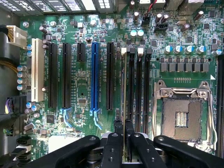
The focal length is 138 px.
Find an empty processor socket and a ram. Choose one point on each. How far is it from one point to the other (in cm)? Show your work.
Empty processor socket: at (180, 117), depth ≈ 18.1 cm
Ram: at (123, 87), depth ≈ 18.7 cm
Difference across the image ≈ 8.5 cm
Depth difference = 18.7 − 18.1 = 0.6 cm
Distance = √(difference across the image² + depth difference²) = √(8.5² + 0.6²) = 8.5 cm
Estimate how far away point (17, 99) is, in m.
0.187
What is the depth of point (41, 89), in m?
0.193
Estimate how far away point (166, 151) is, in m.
0.097
